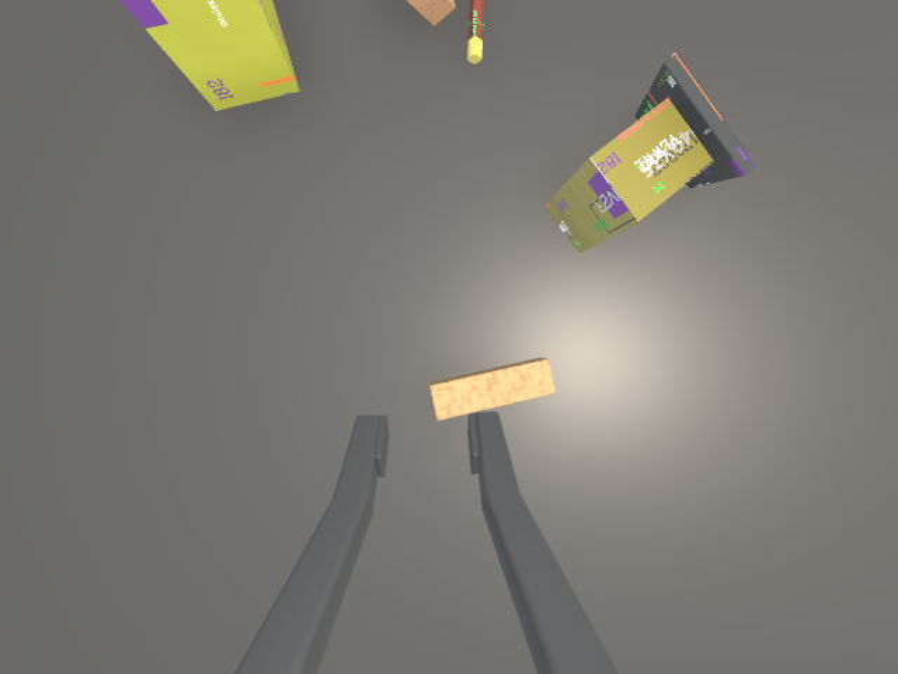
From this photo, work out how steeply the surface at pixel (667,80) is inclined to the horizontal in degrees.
61

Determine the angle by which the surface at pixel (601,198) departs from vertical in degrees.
0

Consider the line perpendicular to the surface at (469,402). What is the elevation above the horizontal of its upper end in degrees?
90

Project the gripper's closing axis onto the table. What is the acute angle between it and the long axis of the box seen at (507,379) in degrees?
11

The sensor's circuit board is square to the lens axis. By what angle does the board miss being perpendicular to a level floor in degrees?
85

